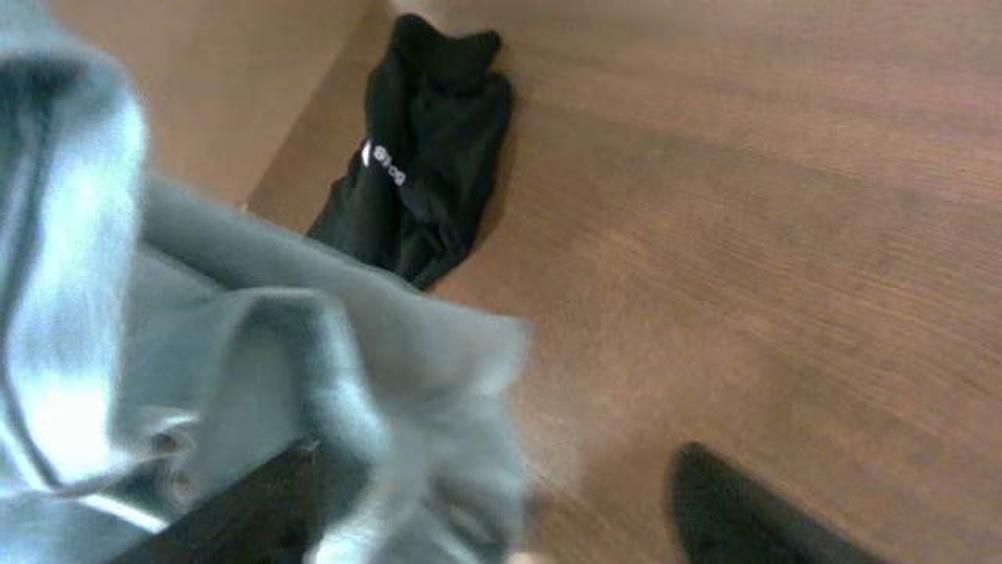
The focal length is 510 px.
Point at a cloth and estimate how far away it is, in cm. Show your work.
Position in the image: (398, 220)
Edge pixels: (367, 124), (494, 174)
Span in pixels = sqrt((494 - 367)^2 + (174 - 124)^2) = 136 px
True span ≈ 12.9 cm
Distance from the camera = focal length * true span / span in pixels = 510 * 12.9 / 136 = 48.4 cm
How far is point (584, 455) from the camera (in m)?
0.31
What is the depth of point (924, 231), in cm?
24.7
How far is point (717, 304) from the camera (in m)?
0.29
